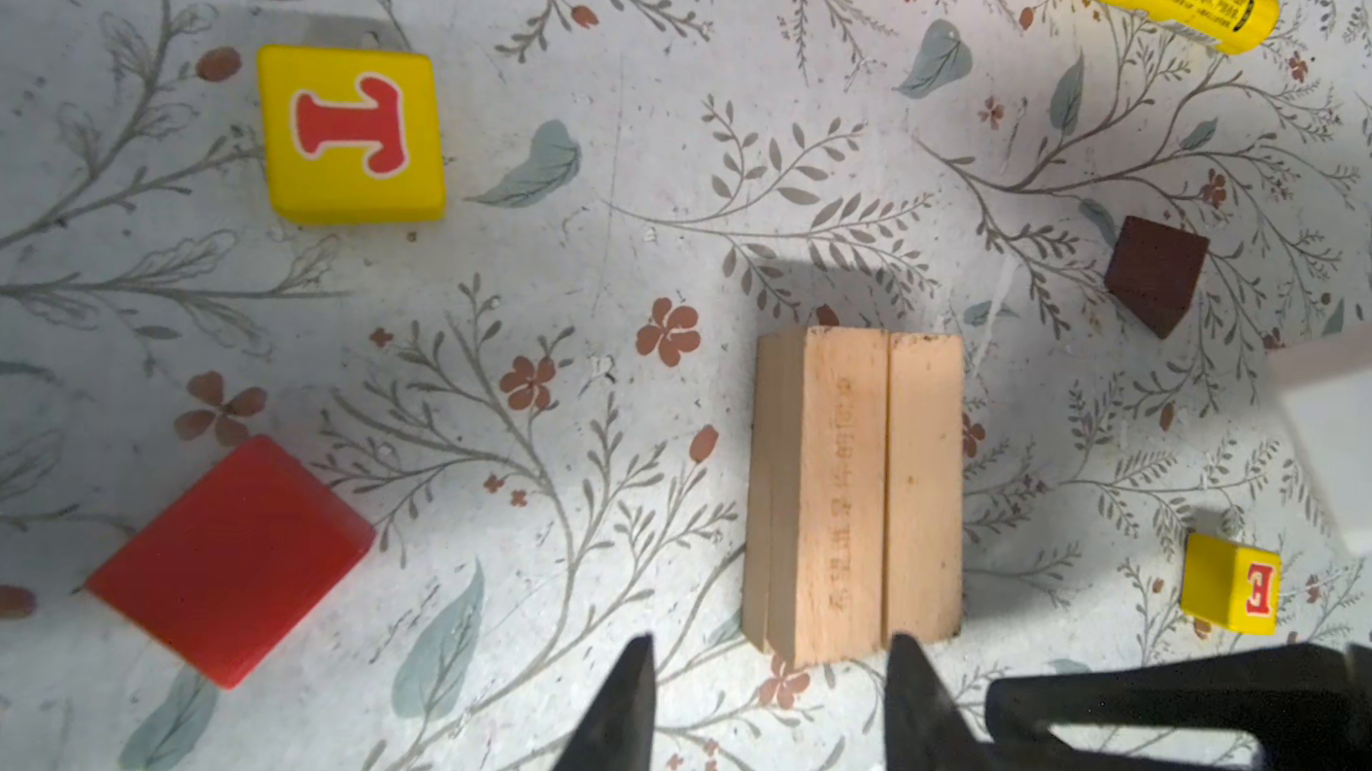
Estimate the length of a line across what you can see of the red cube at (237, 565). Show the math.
Actual span ≈ 2.9 cm
Edges: (174, 503), (297, 623)
Span in pixels = √((297 - 174)² + (623 - 503)²) = 172 px
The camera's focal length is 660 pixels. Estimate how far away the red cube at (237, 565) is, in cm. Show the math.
Distance from the camera = focal length · actual span / span in pixels = 660 · 2.9 / 172 = 11.1 cm
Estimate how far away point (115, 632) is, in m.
0.123
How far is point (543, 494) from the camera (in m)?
0.156
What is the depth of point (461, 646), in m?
0.148
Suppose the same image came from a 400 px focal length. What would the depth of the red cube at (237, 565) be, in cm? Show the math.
Distance from the camera = focal length · actual span / span in pixels = 400 · 2.9 / 172 = 6.7 cm
